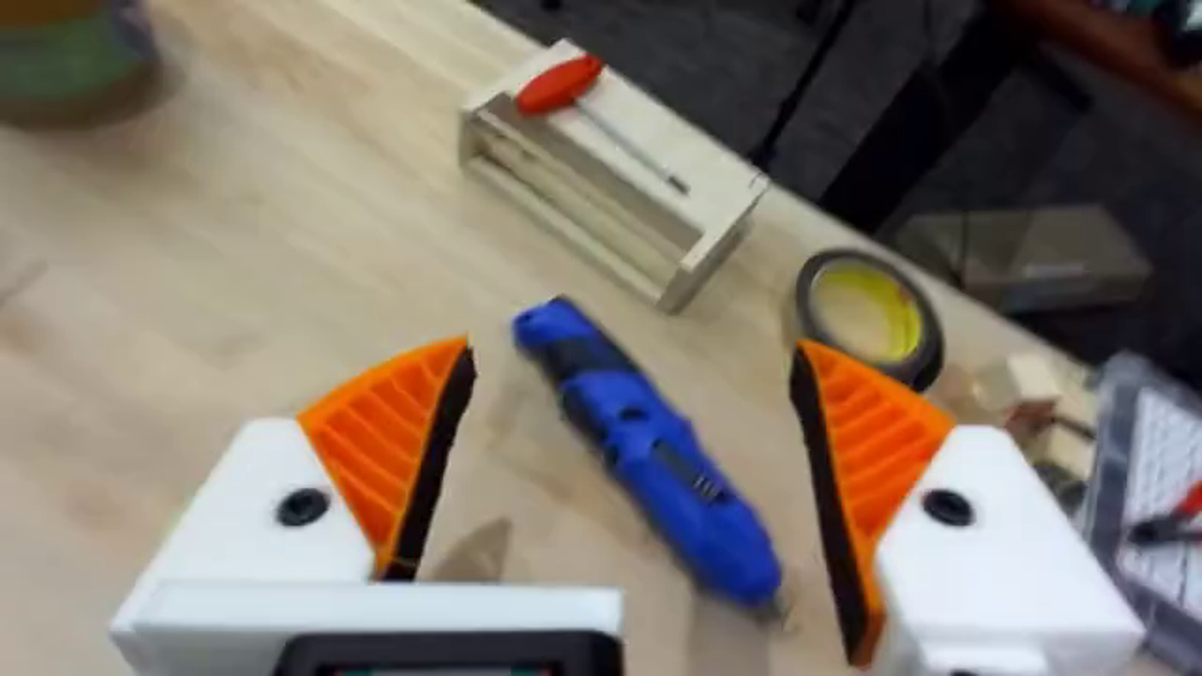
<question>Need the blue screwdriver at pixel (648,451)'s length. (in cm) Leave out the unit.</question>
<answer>21.7</answer>
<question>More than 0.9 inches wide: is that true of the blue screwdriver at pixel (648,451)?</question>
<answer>Yes.</answer>
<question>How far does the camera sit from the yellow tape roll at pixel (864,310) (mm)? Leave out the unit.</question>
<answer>500</answer>
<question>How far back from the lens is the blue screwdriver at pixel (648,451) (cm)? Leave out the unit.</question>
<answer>36.5</answer>
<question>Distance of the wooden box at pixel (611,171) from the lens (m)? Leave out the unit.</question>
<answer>0.445</answer>
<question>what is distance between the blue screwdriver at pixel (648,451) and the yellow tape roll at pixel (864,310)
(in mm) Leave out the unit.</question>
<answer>227</answer>
